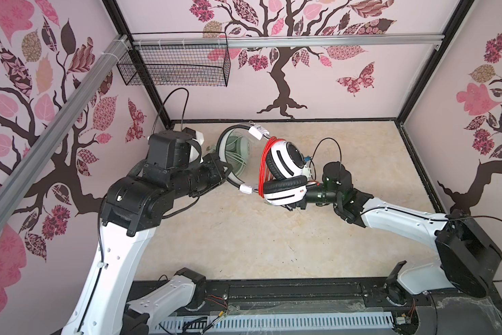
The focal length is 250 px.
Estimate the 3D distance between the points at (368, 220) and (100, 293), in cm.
53.6
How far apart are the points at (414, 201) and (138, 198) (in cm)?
97.4
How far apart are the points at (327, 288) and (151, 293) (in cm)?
52.2
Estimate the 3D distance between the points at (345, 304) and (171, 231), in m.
0.628
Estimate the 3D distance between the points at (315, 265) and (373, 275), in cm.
18.5
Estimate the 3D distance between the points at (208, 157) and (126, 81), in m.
0.577
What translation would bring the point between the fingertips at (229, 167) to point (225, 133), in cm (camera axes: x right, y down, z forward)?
-0.3, -8.2, -4.5
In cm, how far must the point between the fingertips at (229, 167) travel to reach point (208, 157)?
10.9
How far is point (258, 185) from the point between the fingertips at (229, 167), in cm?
11.8
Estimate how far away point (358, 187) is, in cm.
100.0
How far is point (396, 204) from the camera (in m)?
0.957
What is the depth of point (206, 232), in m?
0.890
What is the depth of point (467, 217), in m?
0.463
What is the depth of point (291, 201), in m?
0.514
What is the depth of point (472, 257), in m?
0.436
